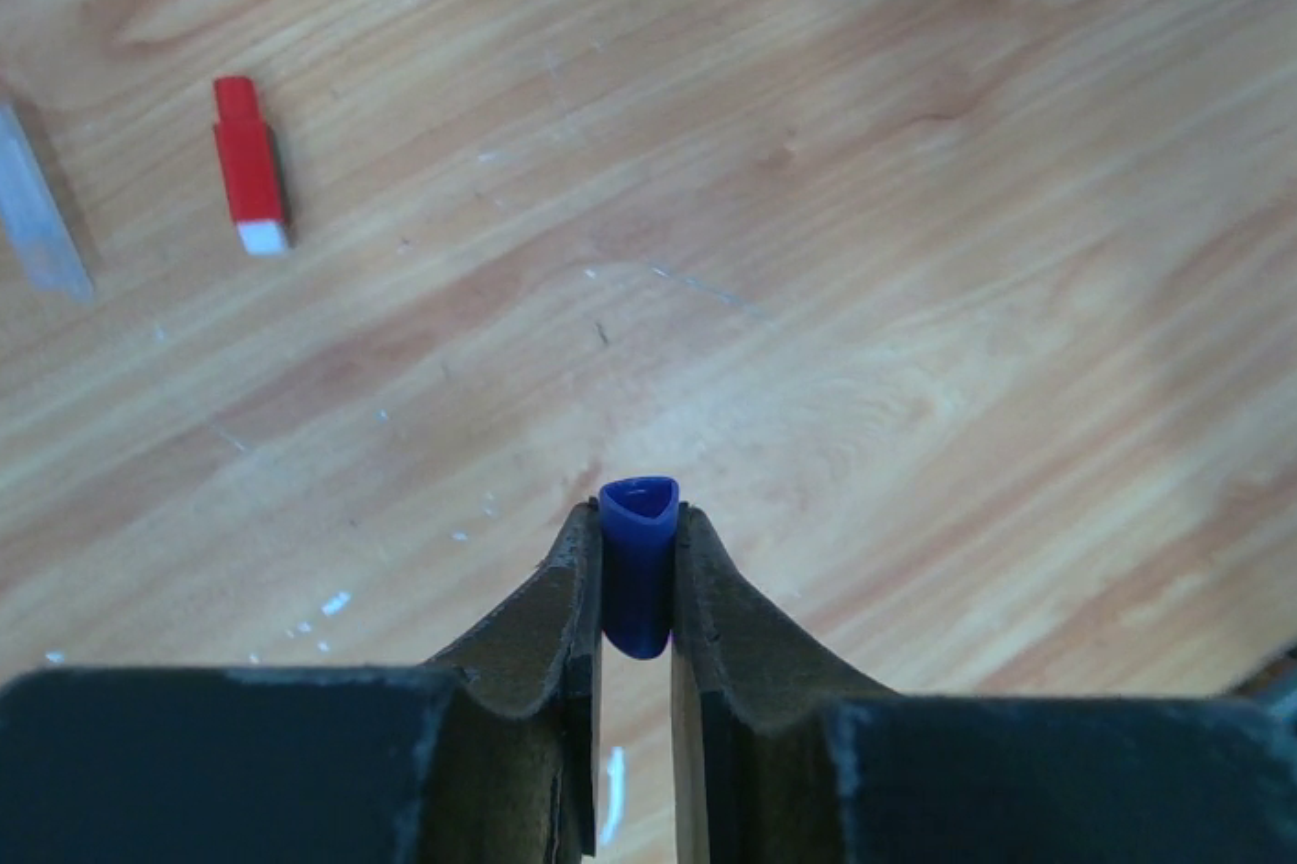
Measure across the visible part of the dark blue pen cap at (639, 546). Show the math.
Real size: about 2.9 cm
Endpoints: (639, 477), (639, 657)
Size in the image = 657 - 477 = 180 px
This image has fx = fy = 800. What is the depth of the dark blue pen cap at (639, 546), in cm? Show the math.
Depth = focal length * real size / size in the image = 800 * 2.9 / 180 = 12.9 cm
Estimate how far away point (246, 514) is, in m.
0.210
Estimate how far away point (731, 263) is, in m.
0.230
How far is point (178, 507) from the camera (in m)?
0.206
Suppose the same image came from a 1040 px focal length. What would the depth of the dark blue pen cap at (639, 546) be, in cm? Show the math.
Depth = focal length * real size / size in the image = 1040 * 2.9 / 180 = 16.8 cm
